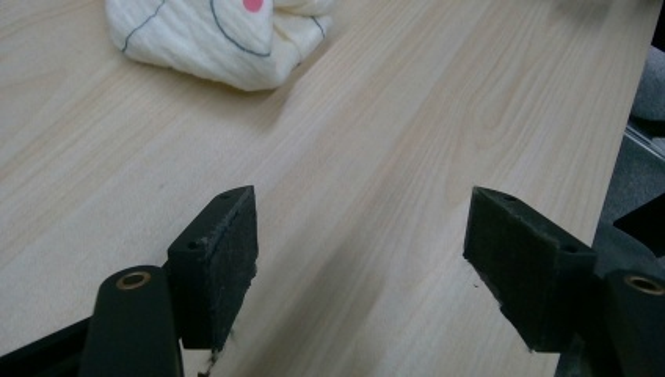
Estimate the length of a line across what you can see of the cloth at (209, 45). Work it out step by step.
True span ≈ 8.7 cm
Edges: (115, 45), (317, 45)
Span in pixels = 317 - 115 = 202 px
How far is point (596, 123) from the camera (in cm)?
19.8
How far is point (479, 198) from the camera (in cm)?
9.5
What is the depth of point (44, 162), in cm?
12.7
